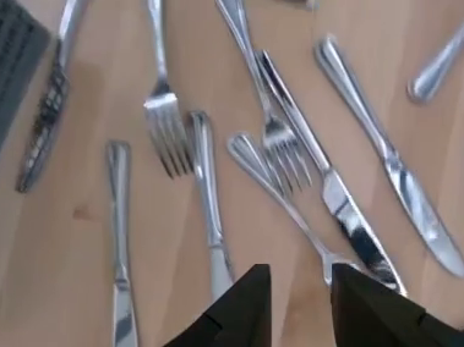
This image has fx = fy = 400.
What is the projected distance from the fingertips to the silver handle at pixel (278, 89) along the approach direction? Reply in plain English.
Depth-wise, along the approach, the silver handle at pixel (278, 89) lies in front of the fingers by 24.1 centimeters.

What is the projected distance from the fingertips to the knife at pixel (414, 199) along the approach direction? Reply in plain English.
Depth-wise, along the approach, the knife at pixel (414, 199) lies in front of the fingers by 19.5 centimeters.

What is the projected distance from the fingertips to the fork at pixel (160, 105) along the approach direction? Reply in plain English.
Depth-wise, along the approach, the fork at pixel (160, 105) lies in front of the fingers by 22.7 centimeters.

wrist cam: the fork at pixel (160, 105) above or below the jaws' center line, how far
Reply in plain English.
In gripper coordinates, the vertical delta from the gripper's pointing axis to the fork at pixel (160, 105) is 2.9 centimeters up.

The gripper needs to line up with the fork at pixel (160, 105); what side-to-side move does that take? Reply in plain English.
Centering the tool tip on the fork at pixel (160, 105) calls for a sideways translation of 9.0 centimeters left.

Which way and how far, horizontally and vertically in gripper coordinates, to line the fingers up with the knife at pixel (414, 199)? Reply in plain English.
The in-plane displacement from the gripper axis to the knife at pixel (414, 199) amounts to 10.5 centimeters right and 3.7 centimeters down.

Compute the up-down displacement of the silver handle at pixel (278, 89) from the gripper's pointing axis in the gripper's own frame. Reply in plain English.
The gripper-frame vertical offset from the gripper line to the silver handle at pixel (278, 89) comes out to 4.1 centimeters up.

